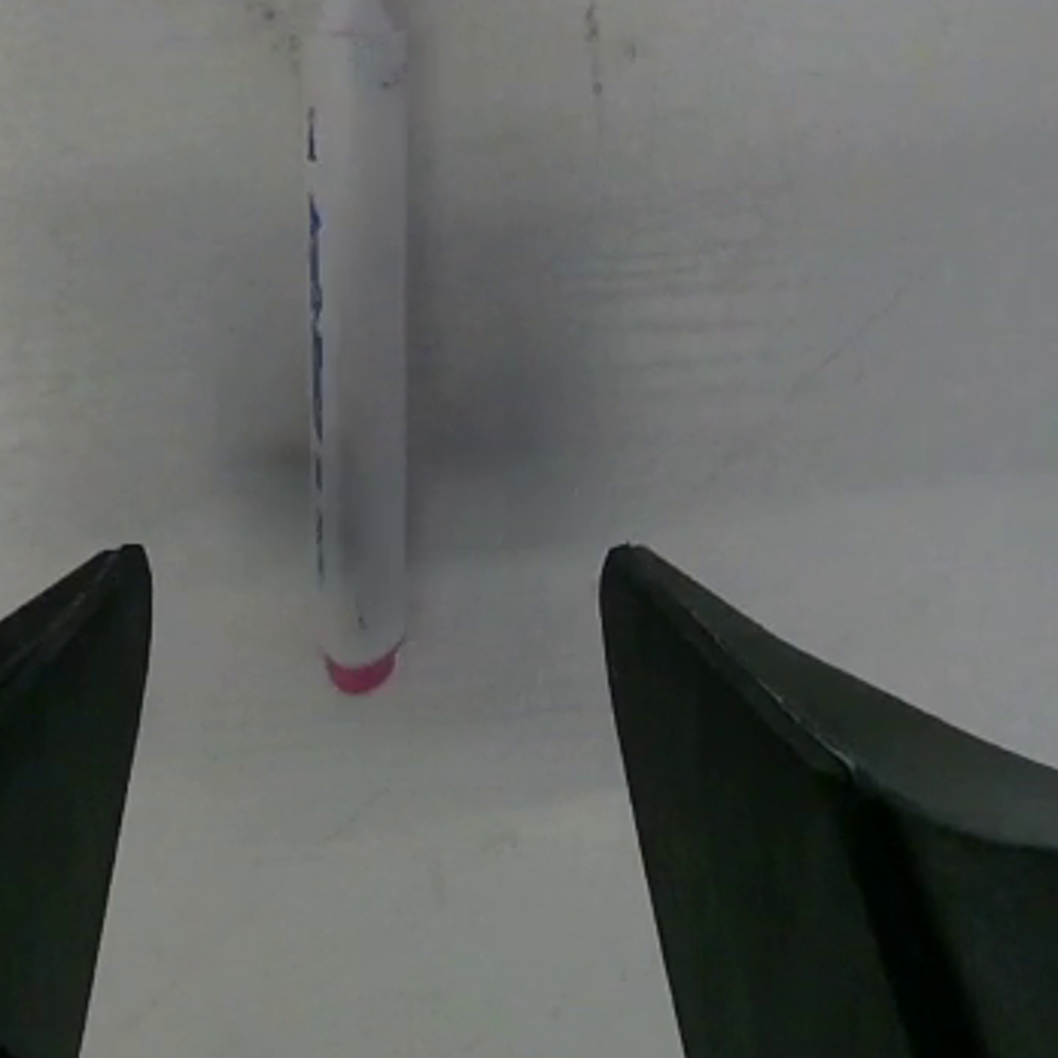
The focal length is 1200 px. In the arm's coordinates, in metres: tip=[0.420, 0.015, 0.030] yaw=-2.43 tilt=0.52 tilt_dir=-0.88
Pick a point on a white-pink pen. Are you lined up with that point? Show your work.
White-pink pen: pixel (354, 53)
Spot straight below the gripper: (371, 462)
Offset right in the image ≈ -0.002 m
Offset up in the image ≈ 0.054 m
Image right, in the arm's axes = (cos(yaw), sin(yaw)) = (cos(-2.43), sin(-2.43)) = (-0.757, -0.653)
Image up, in the arm's axes = (-sin(yaw), cos(yaw)) = (0.653, -0.757)
Move = offset right × image right + offset up × image up = -0.002 × (-0.757, -0.653) + 0.054 × (0.653, -0.757) = (0.037, -0.040) m
New position = tip + move = (0.420, 0.015) + (0.037, -0.040) = (0.457, -0.025) m
Distance to move = √(0.037² + (-0.040)²) = 0.054 m
Lined up (within 0.02 m)? 0.054 ≥ 0.02, so no
